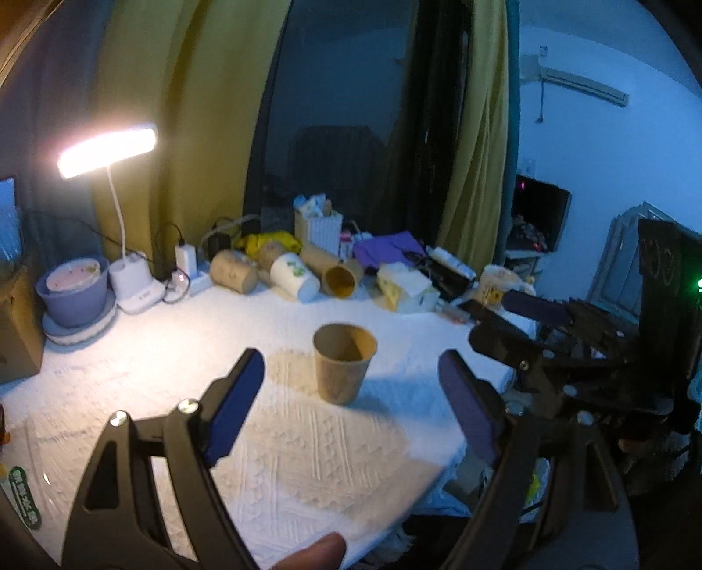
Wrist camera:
Of the point at (523,97) and the point at (462,221), the more distant from the viewpoint is the point at (523,97).
Of the point at (138,286) and the point at (191,383), the more distant from the viewpoint is the point at (138,286).
Of the point at (539,299) and the point at (403,391), the more distant from the viewpoint is the point at (403,391).
Seen from the camera, the point at (255,406) lies at a depth of 11 inches.
